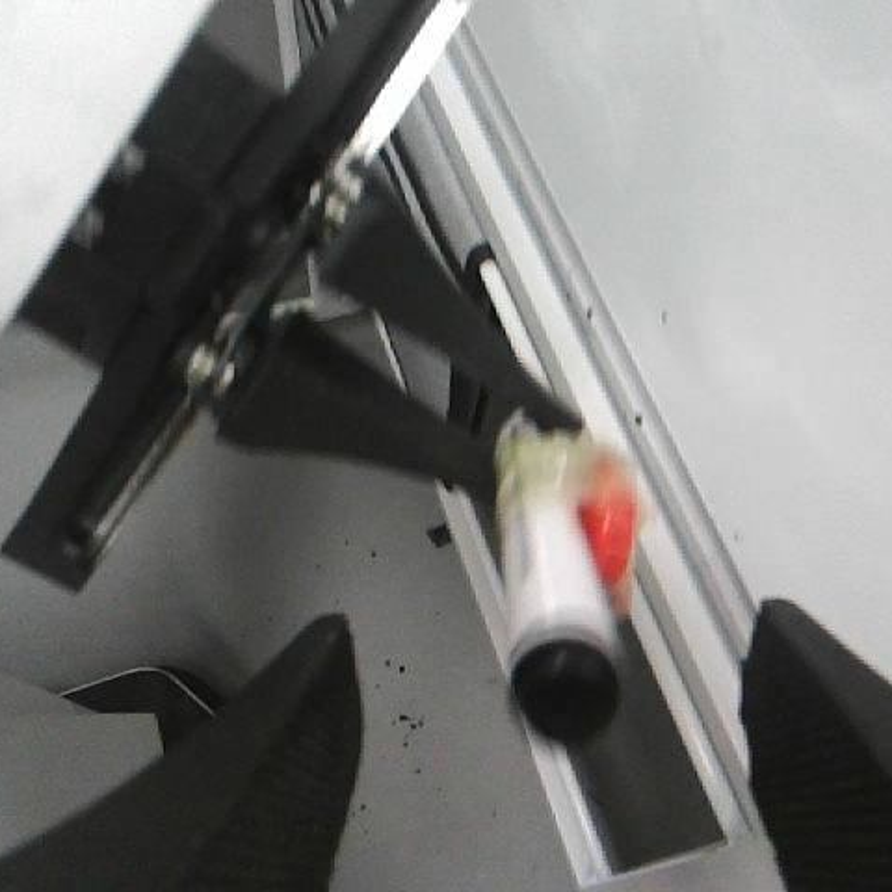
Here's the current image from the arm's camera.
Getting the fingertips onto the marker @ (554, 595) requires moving 0.001 meters to the left, 0.006 meters up and 0.009 meters forward.
